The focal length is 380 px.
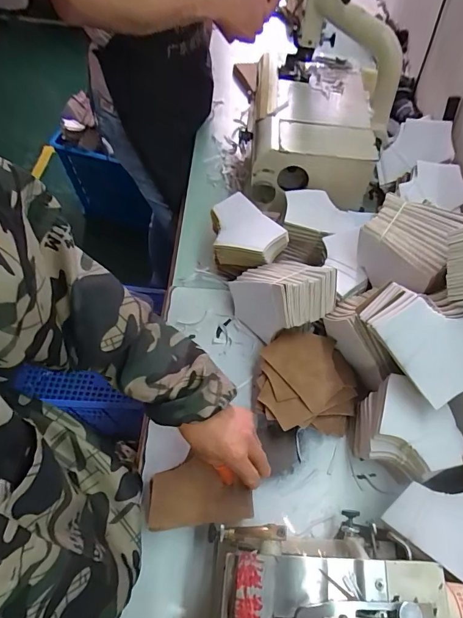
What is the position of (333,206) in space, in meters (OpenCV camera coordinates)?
(0.189, -0.177, 0.716)

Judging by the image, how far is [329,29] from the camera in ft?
2.579

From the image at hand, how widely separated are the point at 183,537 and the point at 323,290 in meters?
0.400

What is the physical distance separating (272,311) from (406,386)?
0.748ft

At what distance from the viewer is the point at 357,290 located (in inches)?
23.40

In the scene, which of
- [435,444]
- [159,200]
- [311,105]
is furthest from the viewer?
[159,200]

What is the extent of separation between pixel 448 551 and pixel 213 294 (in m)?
0.524

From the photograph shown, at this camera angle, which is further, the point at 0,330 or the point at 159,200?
the point at 159,200

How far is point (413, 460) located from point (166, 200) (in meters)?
0.739

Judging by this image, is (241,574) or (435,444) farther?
(435,444)

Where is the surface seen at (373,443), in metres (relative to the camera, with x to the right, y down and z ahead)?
(0.191, 0.182, 0.466)

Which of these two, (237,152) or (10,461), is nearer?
(10,461)

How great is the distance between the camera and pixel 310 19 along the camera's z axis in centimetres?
79.9

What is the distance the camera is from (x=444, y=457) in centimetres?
42.4

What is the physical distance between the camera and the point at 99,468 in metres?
0.404

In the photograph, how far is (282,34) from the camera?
46.59 inches

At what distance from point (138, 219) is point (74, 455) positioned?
1310 mm

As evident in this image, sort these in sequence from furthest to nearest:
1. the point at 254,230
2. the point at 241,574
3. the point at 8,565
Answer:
the point at 254,230 > the point at 241,574 > the point at 8,565

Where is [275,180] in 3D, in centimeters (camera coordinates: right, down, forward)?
(8.5, -22.3, 73.8)

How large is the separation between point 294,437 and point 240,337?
0.192 m

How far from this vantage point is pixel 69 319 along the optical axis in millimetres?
390

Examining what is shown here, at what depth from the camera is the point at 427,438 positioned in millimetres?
436

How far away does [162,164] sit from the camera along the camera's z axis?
0.859 metres
